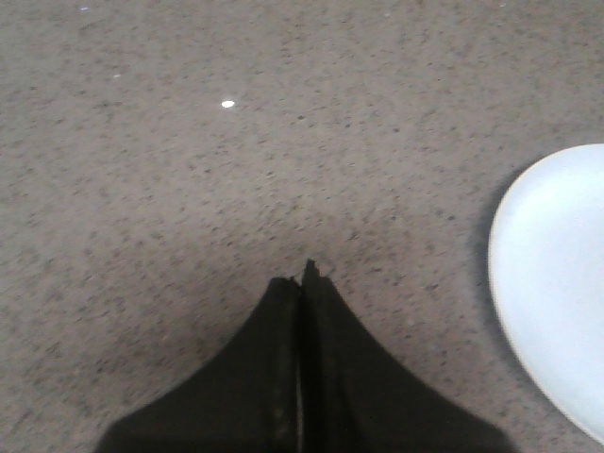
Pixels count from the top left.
measured depth of the surface at (160,180): 28.2 cm
the surface at (351,113) distance from viewpoint: 31.0 cm
the surface at (345,68) depth: 32.4 cm
point-to-point distance the surface at (345,68)–the surface at (160,180): 14.8 cm
range to the surface at (560,263): 27.8 cm
